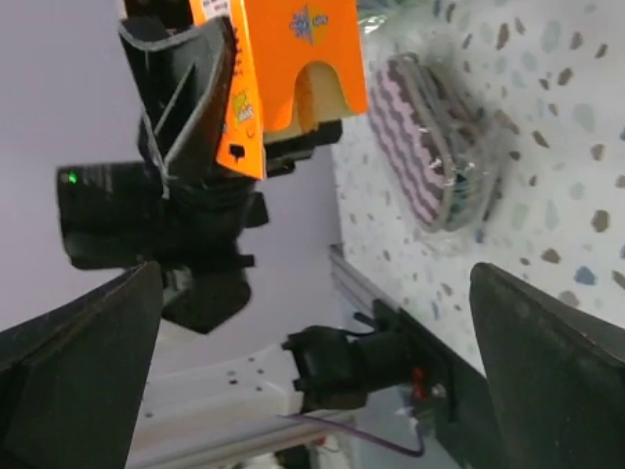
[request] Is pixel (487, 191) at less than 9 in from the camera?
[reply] no
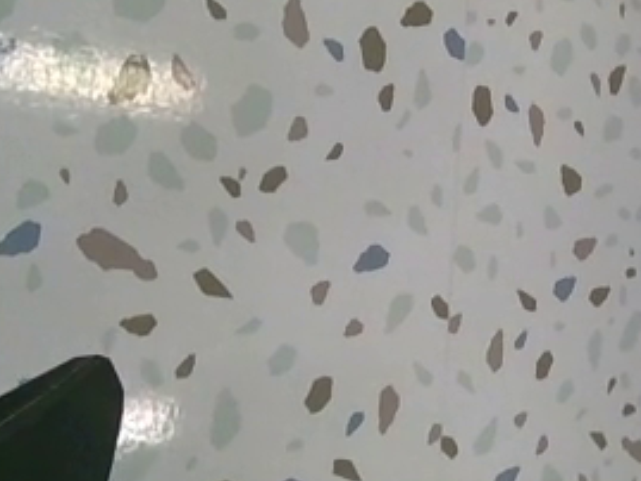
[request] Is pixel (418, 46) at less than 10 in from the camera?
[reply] no
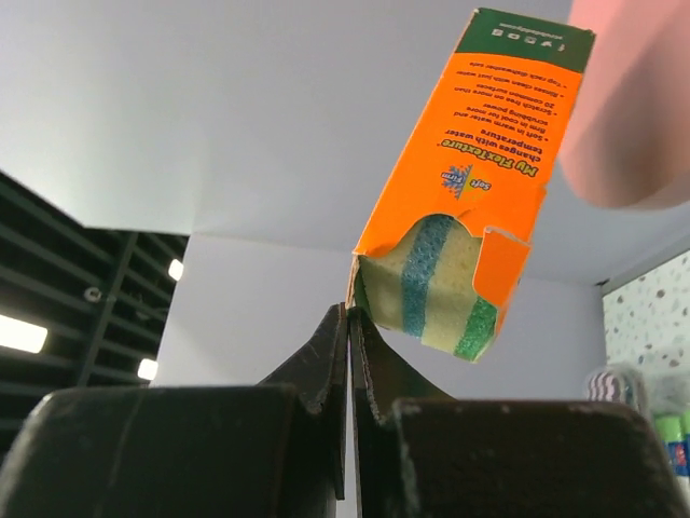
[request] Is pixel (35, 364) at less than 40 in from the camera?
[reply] no
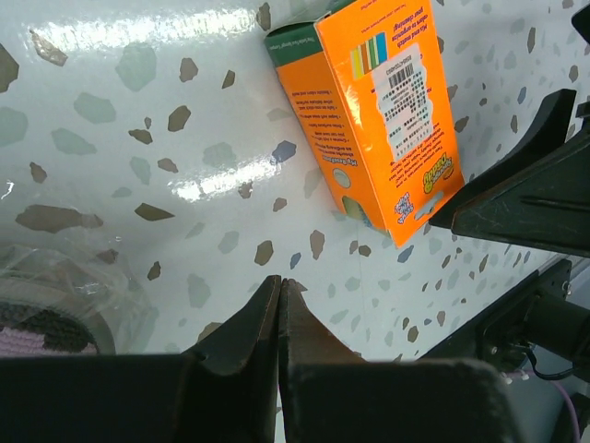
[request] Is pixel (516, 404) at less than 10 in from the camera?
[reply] no
